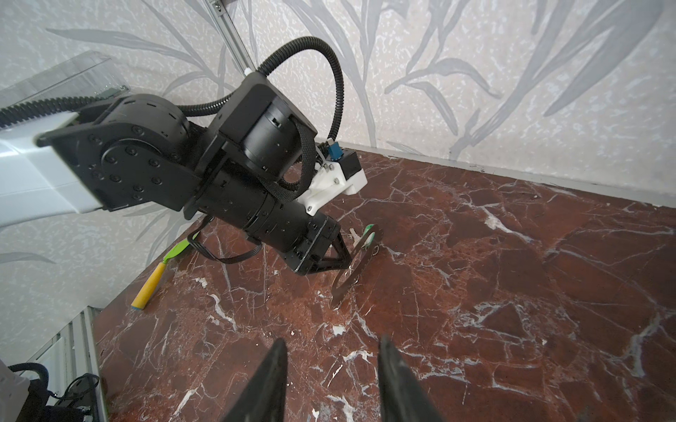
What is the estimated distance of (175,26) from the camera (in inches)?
23.58

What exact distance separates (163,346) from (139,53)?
2.049 ft

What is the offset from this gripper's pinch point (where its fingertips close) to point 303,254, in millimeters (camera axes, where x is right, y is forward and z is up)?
(-26, 159, 9)

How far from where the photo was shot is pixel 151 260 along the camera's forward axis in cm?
70.7

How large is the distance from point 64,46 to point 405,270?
0.79m

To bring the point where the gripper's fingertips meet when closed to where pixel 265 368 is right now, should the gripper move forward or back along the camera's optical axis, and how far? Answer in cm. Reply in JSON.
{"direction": "back", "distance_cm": 1.8}

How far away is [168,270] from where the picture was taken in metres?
0.60

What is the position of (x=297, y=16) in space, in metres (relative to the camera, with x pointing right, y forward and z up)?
(-0.070, 0.521, 0.404)

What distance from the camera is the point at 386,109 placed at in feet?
1.79

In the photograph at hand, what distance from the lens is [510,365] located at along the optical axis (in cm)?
27.5

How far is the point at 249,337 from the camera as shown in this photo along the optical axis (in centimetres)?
41.0

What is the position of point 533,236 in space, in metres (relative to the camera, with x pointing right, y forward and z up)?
(0.302, 0.350, -0.033)

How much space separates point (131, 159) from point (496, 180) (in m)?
0.51

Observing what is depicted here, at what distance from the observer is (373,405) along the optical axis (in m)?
0.29

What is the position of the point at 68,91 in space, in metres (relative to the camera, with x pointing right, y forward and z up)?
(-0.483, 0.441, 0.212)

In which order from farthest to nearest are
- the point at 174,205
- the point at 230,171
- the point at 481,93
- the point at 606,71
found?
the point at 481,93, the point at 606,71, the point at 230,171, the point at 174,205

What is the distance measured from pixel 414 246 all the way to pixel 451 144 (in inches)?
9.45

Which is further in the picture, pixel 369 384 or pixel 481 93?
pixel 481 93

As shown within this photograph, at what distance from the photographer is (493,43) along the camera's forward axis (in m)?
0.35

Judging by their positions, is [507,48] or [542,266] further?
[507,48]

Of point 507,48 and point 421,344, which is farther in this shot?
point 507,48

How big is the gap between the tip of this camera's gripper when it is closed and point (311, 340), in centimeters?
30.9

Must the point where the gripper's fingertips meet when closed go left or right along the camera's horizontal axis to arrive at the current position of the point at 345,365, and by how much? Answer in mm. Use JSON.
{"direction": "right", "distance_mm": 24}

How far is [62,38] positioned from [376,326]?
79.3 centimetres

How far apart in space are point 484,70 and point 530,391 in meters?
0.41

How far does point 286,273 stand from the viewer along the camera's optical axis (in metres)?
0.47

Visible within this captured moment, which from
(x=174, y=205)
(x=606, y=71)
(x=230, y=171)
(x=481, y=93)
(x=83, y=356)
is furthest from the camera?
(x=83, y=356)
